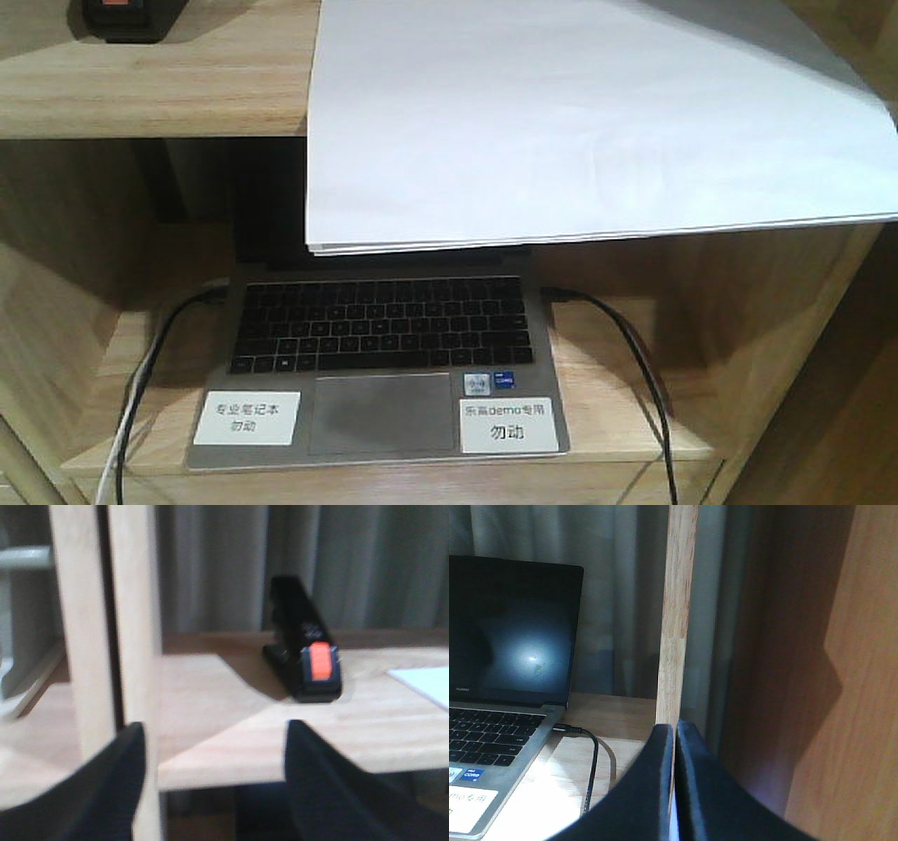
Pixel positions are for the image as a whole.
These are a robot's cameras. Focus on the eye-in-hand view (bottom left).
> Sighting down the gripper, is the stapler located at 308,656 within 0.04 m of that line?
no
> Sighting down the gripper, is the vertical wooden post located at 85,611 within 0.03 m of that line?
no
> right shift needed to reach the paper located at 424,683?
yes
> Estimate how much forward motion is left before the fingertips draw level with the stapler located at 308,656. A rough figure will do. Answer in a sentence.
The approach depth from the fingertips to the stapler located at 308,656 is about 17 cm.
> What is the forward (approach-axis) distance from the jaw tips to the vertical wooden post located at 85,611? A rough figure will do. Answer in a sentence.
The remaining forward travel before the fingers are even with the vertical wooden post located at 85,611 is 7 cm.
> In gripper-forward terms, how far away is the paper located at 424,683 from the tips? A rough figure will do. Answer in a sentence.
The approach depth from the fingertips to the paper located at 424,683 is about 21 cm.
